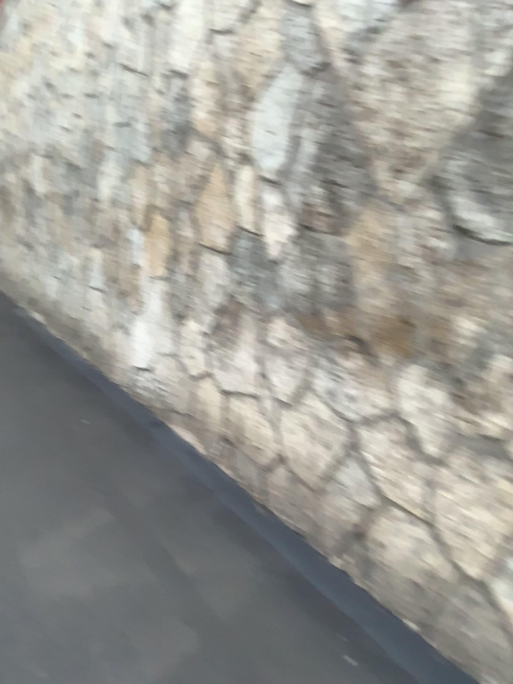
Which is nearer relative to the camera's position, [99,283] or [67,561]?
[67,561]

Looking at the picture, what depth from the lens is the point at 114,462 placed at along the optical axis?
3324 millimetres

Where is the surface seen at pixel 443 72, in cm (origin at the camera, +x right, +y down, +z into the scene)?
(57, -79, 170)

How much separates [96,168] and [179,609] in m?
3.76

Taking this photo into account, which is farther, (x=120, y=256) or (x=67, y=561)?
(x=120, y=256)

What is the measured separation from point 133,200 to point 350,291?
2.40m

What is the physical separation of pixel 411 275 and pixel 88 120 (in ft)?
12.8

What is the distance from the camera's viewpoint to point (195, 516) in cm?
276

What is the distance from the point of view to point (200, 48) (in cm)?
299

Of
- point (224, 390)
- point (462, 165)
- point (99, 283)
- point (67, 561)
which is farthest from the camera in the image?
point (99, 283)

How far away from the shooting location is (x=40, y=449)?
11.4 feet

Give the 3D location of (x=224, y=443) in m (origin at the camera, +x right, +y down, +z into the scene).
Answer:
(-0.18, 0.62, 3.20)

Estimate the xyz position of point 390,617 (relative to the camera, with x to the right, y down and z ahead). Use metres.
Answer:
(0.50, 1.06, 2.10)

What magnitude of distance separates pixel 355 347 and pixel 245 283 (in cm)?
85

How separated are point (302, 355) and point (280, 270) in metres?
0.40

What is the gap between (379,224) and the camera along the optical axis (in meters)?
2.00

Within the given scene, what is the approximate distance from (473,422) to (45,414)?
3.19 meters

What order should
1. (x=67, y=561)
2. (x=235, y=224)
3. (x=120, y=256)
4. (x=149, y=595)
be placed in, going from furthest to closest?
(x=120, y=256) > (x=235, y=224) > (x=67, y=561) > (x=149, y=595)

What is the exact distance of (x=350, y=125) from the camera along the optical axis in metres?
2.07

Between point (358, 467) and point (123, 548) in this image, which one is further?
point (123, 548)

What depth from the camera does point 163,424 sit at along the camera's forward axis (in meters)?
3.90

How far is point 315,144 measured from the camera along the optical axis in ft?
7.41

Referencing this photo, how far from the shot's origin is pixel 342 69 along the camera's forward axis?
208 centimetres
